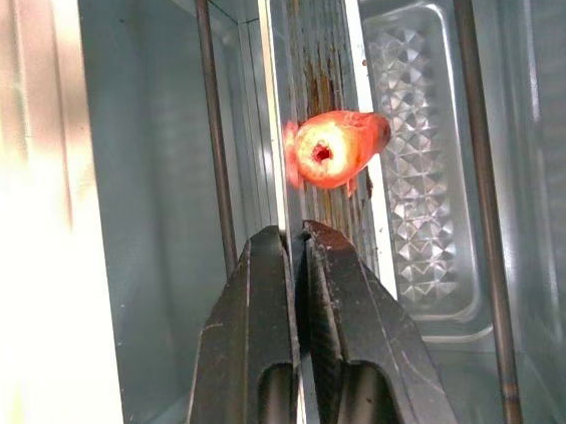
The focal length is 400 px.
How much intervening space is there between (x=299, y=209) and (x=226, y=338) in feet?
0.144

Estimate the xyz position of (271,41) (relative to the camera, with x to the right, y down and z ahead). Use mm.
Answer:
(-3, -41, 93)

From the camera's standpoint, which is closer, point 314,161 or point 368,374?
point 368,374

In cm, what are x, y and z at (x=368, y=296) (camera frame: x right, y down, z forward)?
(1.5, 1.5, 6.9)

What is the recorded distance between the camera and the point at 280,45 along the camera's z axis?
0.099 meters

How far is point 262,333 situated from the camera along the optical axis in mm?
62

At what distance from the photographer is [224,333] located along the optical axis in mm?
63

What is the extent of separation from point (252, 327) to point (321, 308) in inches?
0.53

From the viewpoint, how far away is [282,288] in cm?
7.0

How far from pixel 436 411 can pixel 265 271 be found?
3.5cm

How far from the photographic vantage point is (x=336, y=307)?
6.6 centimetres

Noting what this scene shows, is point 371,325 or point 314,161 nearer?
point 371,325

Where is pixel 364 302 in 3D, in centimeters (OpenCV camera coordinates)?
(1.4, 1.5, 6.8)

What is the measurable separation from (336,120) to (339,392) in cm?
6.5

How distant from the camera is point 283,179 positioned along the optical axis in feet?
0.295

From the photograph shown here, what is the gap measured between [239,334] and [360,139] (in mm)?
64

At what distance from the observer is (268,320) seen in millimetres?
64

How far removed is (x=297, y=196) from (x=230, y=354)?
0.048 meters

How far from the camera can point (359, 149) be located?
0.341 ft

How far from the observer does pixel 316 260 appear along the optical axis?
0.078 m
